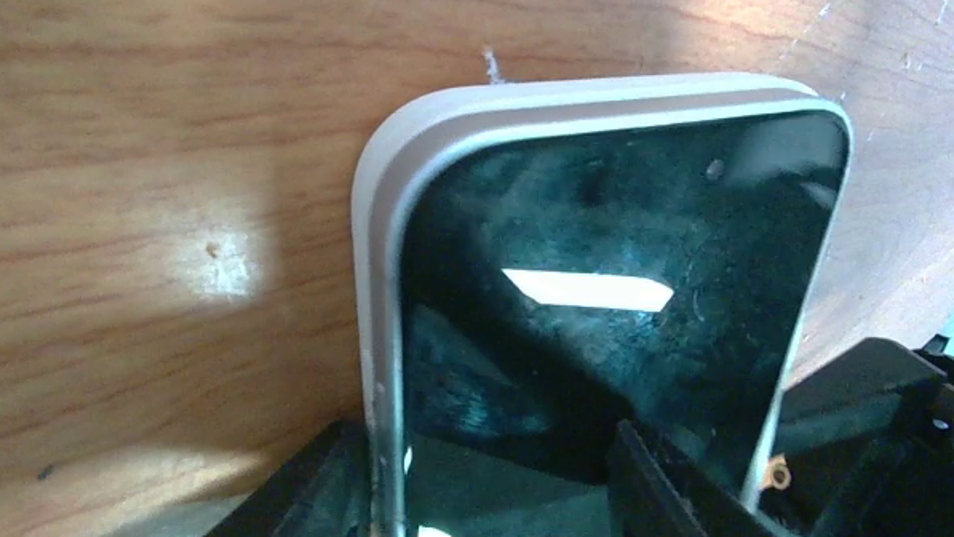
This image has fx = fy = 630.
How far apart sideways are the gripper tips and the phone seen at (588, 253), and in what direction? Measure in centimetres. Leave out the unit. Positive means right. 1.2
